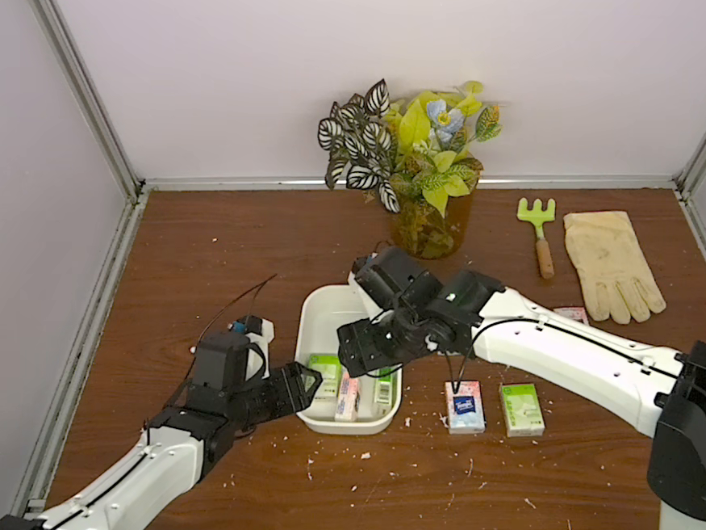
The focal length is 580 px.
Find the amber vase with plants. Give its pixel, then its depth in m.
(417, 149), 0.984 m
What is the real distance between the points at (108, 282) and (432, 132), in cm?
68.8
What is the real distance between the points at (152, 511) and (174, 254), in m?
0.662
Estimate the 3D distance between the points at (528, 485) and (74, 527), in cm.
62.2
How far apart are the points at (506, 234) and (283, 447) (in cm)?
57.7
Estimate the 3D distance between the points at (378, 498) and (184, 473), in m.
0.344
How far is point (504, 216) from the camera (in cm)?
118.0
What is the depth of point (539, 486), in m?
0.858
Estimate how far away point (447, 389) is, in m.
0.924
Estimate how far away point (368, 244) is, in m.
1.139
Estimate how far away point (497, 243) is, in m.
1.141
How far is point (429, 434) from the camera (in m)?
0.894
